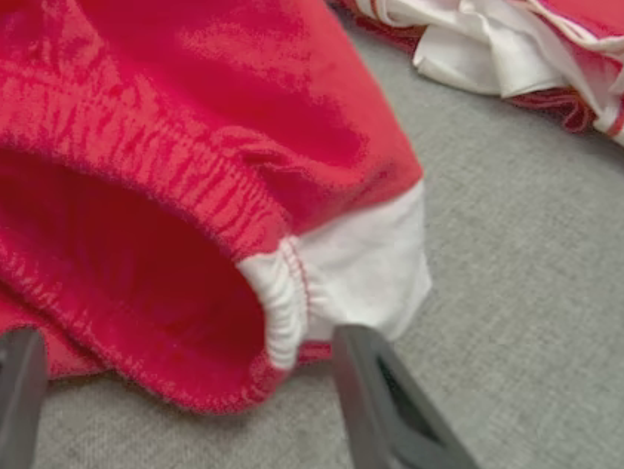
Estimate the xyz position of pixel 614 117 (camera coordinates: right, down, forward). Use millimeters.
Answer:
(105, -41, 275)

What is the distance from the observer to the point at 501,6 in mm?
292

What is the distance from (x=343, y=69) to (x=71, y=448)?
94 mm

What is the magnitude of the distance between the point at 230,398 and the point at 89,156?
0.176 ft

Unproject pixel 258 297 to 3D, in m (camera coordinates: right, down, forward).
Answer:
(-0.010, 0.012, 0.135)

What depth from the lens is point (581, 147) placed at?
0.30 metres

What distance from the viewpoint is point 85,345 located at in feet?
0.46

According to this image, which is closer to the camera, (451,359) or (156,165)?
(156,165)

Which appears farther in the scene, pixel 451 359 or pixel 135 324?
pixel 451 359

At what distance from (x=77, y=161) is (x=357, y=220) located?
0.196 feet

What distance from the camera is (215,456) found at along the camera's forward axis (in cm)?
13.7

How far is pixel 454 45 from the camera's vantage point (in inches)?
11.83

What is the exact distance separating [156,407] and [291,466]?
0.03 meters

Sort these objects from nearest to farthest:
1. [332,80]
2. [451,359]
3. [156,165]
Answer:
[156,165] < [332,80] < [451,359]

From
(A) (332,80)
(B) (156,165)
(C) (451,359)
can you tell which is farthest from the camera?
(C) (451,359)

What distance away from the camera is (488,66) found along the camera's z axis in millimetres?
296

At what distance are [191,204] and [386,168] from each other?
4.5cm

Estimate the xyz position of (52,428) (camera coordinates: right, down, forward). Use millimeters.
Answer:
(-49, 37, 130)

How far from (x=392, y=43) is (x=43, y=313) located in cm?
22.2

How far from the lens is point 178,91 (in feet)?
0.50

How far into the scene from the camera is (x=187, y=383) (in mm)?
142

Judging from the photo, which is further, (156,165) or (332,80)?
(332,80)

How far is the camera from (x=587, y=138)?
0.31 m
